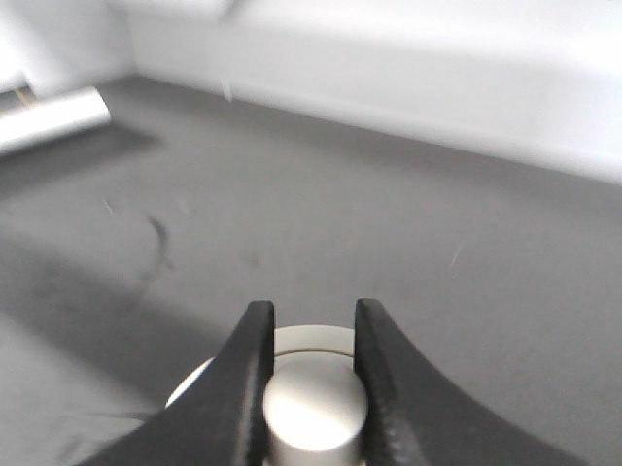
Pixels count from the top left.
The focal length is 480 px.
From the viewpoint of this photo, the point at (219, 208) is 0.553m away.
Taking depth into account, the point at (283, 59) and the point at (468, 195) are 0.426m apart.
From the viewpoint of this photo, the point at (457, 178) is 0.644m away.
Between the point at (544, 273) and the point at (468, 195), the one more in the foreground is the point at (544, 273).
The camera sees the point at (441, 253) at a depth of 0.488m.
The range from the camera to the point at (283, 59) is 0.845m.
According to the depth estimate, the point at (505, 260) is 0.482m from the camera.
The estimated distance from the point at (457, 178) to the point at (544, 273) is 0.209m.
